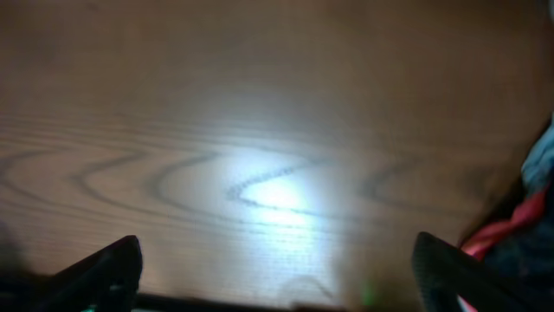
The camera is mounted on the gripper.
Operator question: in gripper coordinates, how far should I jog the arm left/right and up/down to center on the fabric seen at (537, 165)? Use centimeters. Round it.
22 cm right, 4 cm down.
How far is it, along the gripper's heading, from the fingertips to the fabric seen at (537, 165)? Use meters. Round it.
0.14 m.
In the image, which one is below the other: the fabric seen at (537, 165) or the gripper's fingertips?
The gripper's fingertips.
